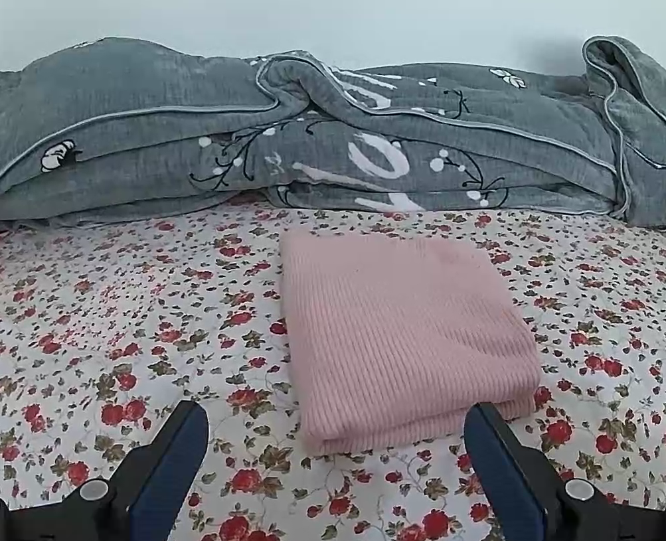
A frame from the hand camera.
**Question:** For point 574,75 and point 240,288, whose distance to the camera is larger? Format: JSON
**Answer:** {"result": "point 574,75"}

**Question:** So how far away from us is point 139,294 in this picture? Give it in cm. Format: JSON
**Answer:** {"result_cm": 43.3}

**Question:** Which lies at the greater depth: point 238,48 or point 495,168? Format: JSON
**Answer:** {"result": "point 238,48"}

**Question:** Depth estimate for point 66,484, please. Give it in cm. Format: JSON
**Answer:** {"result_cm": 22.7}

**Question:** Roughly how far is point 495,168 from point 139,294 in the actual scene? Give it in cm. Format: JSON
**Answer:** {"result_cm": 54.6}

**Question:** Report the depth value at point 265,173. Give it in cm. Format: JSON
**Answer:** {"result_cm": 59.8}

